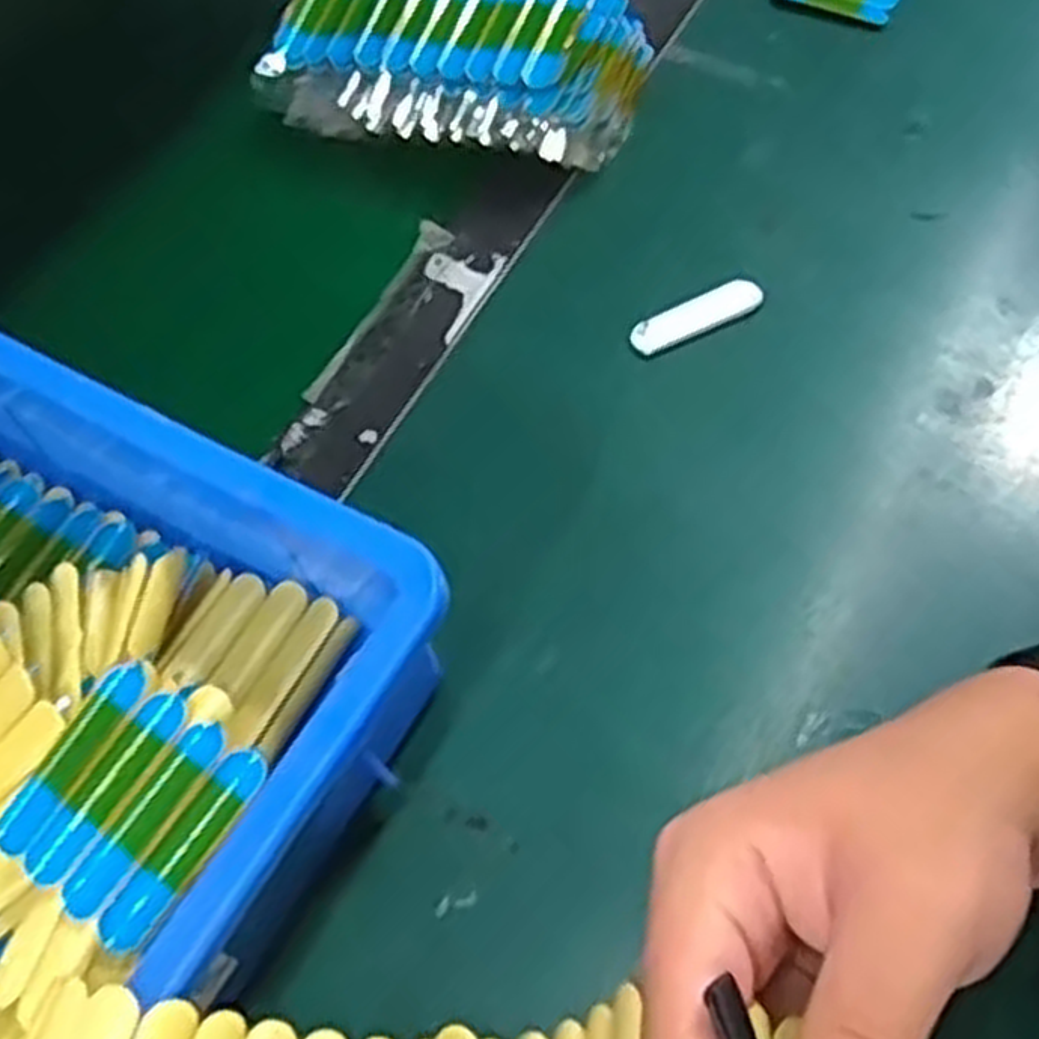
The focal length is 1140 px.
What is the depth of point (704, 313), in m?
0.50
